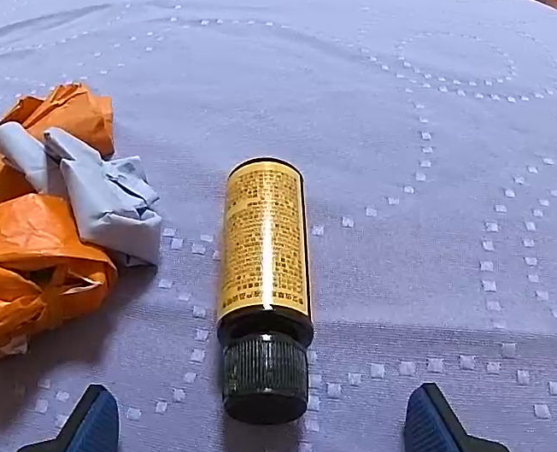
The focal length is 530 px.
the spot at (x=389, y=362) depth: 13 centimeters
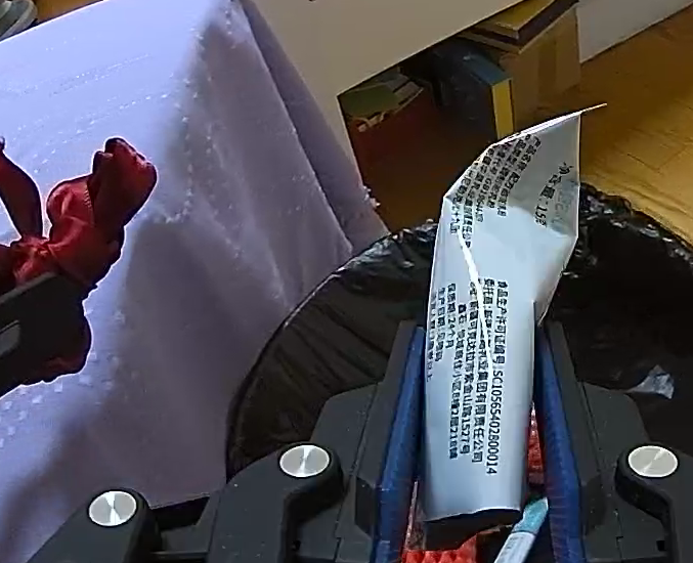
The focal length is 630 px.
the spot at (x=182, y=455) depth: 23 centimeters
